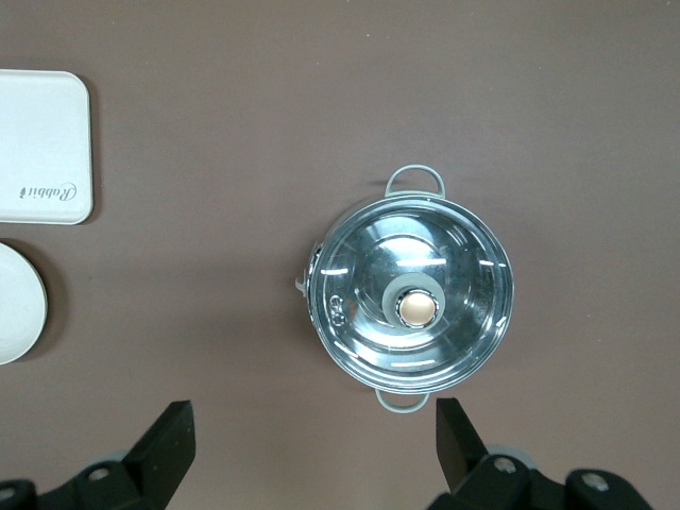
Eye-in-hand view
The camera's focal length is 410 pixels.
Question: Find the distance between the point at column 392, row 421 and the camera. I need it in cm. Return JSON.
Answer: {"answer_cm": 64.2}

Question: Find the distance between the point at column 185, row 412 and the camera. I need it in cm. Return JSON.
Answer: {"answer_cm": 14.1}

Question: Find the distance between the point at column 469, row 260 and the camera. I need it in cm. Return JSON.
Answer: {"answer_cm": 52.7}

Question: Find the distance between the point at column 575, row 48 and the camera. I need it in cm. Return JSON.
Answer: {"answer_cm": 57.0}

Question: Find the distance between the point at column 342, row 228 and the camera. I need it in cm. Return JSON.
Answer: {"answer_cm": 48.6}

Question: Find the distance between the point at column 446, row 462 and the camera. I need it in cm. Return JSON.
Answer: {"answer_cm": 13.4}

